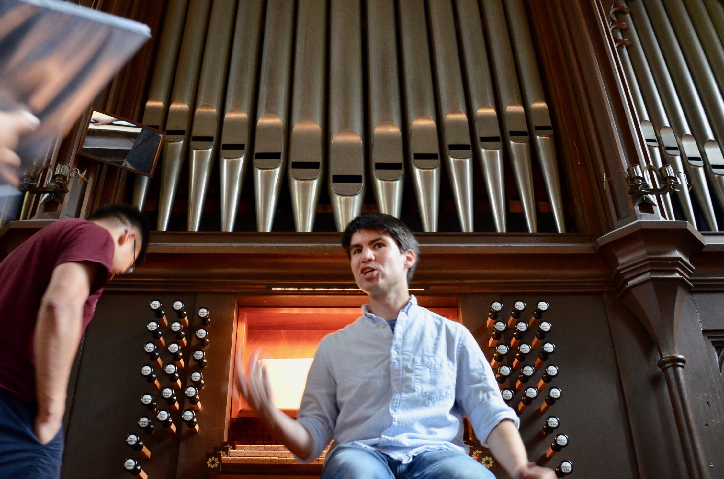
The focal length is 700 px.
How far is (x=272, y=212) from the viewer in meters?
3.95

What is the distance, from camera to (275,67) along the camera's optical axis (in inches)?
189

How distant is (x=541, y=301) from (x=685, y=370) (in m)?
0.74

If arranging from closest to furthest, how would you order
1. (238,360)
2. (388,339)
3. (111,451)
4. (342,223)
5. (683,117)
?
(238,360) < (388,339) < (111,451) < (342,223) < (683,117)

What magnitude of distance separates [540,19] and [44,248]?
3.97 metres

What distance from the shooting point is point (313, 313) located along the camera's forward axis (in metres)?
3.80

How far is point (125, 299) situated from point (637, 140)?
2.95 metres

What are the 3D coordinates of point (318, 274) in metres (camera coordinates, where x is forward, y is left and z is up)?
(3.67, 0.23, -0.18)

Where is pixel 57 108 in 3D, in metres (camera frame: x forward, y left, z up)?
(1.55, 0.67, 0.29)

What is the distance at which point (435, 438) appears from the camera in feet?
6.70

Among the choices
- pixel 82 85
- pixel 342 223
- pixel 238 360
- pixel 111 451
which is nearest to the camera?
pixel 82 85

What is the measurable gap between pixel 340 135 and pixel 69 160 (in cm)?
155

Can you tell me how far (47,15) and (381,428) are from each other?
4.49 ft

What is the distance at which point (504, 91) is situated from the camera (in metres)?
4.63

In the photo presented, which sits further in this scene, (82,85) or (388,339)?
(388,339)

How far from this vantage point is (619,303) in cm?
364

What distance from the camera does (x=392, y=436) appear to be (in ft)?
6.55

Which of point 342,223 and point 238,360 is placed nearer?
point 238,360

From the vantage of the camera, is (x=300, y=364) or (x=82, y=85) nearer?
(x=82, y=85)

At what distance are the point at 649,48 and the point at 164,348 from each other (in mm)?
3873

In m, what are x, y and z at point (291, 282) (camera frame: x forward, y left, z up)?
(3.64, 0.36, -0.22)

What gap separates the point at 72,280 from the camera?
2057 millimetres

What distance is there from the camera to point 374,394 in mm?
2164
